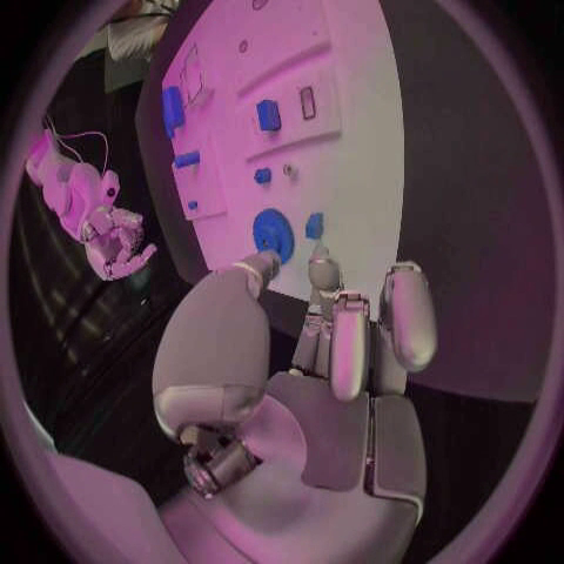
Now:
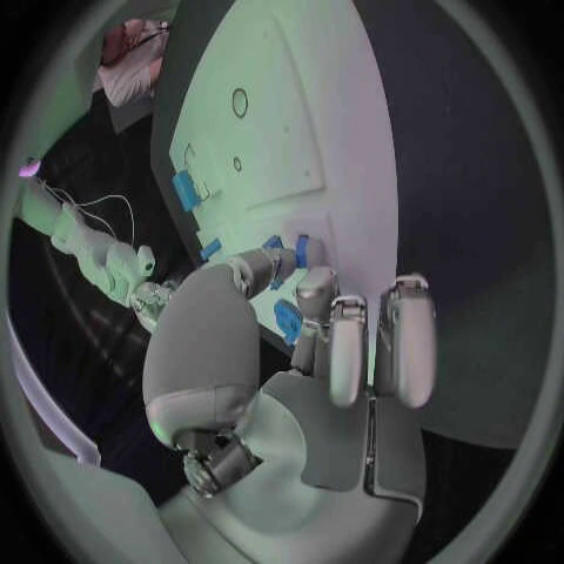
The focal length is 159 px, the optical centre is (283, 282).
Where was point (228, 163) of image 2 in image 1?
[232, 50]
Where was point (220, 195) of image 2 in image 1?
[212, 95]
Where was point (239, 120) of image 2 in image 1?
[255, 11]
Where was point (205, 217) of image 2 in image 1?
[185, 139]
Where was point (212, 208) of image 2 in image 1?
[197, 120]
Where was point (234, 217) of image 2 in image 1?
[222, 114]
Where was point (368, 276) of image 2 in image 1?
[377, 126]
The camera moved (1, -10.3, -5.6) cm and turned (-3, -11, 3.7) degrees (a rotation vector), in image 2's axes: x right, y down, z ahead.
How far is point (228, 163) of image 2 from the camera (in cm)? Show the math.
Same point in image 1: (232, 50)
Lens distortion: too large to triangulate
Depth ~ 15.6 cm
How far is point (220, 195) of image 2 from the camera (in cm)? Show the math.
Same point in image 1: (212, 95)
Lens distortion: too large to triangulate
Depth ~ 20.8 cm
